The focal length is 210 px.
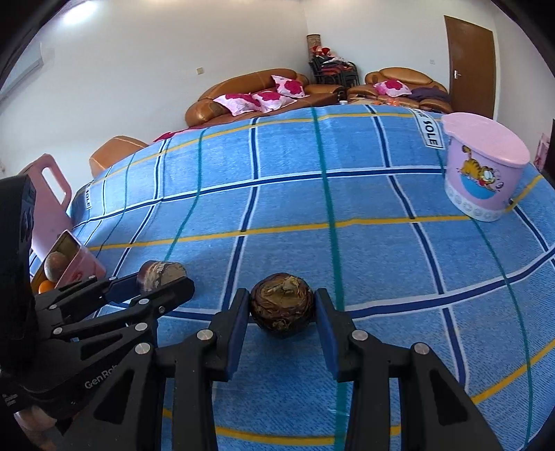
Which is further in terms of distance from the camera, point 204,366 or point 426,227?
point 426,227

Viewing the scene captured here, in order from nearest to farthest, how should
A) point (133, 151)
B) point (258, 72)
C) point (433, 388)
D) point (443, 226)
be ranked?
1. point (433, 388)
2. point (443, 226)
3. point (133, 151)
4. point (258, 72)

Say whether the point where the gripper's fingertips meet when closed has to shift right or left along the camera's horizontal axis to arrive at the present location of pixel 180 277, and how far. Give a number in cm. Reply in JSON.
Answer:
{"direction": "left", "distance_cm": 7.4}

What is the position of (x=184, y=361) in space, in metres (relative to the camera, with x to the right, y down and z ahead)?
(-0.033, 0.042, 0.059)

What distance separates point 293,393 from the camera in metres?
0.10

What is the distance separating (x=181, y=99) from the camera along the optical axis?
6.172 ft

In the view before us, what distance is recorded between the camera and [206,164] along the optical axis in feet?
0.84

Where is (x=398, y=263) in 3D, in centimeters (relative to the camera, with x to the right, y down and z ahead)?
(8.7, 1.8, 13.8)

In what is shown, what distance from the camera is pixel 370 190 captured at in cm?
20.1

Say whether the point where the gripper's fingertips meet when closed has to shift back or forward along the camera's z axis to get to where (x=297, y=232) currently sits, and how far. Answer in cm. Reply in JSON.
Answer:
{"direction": "forward", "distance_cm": 5.0}

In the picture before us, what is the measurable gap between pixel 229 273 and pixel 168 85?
2.59 m

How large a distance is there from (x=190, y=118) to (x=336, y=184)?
2414 mm

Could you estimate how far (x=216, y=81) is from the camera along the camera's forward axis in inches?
81.41

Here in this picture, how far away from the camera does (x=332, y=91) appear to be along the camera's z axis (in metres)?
2.44

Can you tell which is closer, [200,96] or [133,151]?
[133,151]

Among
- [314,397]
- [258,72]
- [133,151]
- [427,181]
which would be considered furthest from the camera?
[258,72]

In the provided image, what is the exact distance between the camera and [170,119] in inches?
74.69

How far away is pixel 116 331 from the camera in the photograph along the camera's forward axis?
0.07 m

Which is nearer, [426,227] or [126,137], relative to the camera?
[426,227]

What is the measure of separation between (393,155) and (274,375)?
0.25m

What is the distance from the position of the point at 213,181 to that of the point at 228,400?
0.779ft

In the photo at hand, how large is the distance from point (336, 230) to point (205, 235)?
0.405 feet

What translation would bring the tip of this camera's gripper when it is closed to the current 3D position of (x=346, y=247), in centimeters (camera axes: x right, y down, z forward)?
(5.0, -3.0, 2.8)

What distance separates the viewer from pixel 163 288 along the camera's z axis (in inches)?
4.86

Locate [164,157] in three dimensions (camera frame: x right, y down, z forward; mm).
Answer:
(-173, -122, 269)

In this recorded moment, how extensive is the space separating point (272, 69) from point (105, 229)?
3.18m

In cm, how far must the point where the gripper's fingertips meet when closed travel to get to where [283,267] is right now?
3.2
